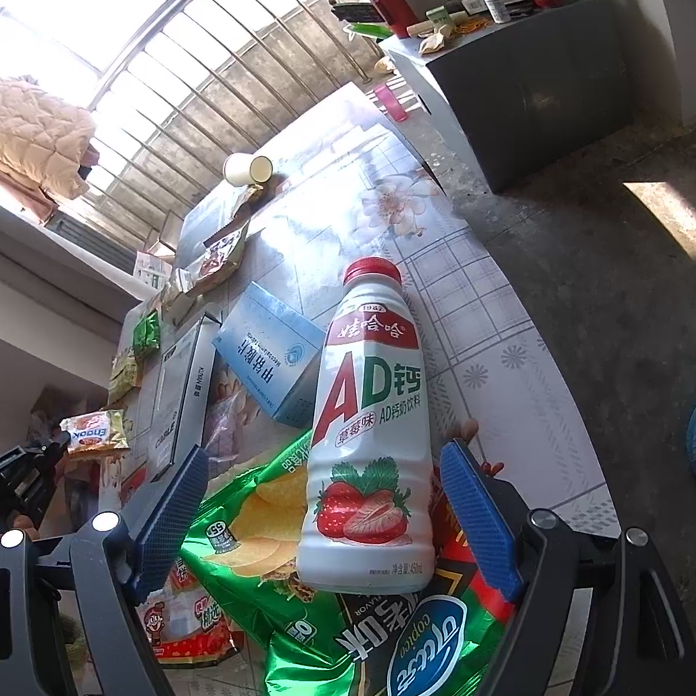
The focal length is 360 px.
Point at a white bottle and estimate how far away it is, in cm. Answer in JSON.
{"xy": [366, 528], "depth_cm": 13.1}
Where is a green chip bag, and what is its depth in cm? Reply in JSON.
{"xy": [362, 663], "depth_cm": 13.5}
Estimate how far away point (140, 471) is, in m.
0.361
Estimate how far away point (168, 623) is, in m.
0.251
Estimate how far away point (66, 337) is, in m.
1.066
